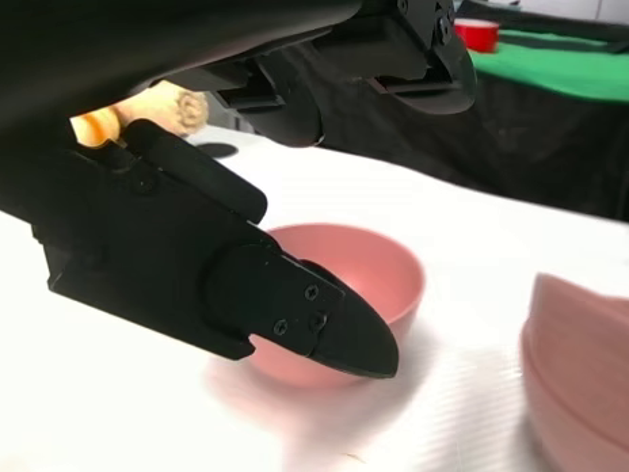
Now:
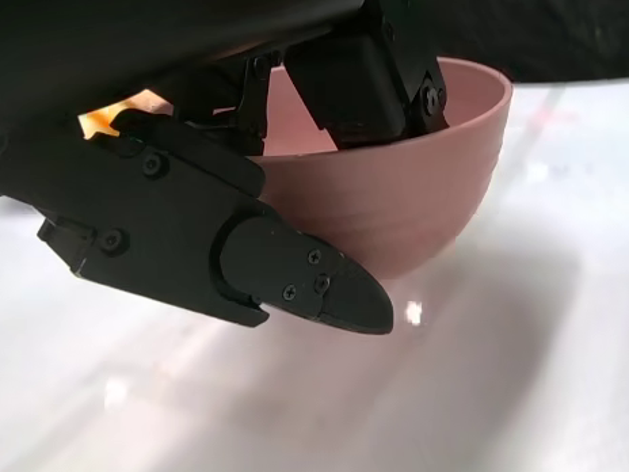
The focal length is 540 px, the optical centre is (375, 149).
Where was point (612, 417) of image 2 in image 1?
[418, 433]
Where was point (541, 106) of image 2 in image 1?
[439, 203]
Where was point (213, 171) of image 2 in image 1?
on the gripper
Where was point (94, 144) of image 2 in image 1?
on the gripper
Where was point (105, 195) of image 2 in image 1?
on the gripper
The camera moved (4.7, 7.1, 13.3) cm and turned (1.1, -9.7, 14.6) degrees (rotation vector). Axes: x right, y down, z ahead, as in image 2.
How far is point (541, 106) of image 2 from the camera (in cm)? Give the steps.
Same point in image 1: (439, 203)
Lens distortion: small
Without the rotation = (439, 203) rotated by (-1.1, 9.7, -14.6) degrees = (547, 185)
Shift in y = 185 − 106 = 79 px
Pixels from centre = 185 − 149 = 36 px
Depth = (focal length × move down − pixels from centre × move ahead) / shift = (540 × 7.1 − 36 × 13.3) / 79 = (3834 − 478.8) / 79 = 3355.2 / 79 = 42.5 cm
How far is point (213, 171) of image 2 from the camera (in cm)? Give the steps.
Same point in image 1: it moves with the camera, so can't triangulate
Estimated depth ≈ 10.0 cm
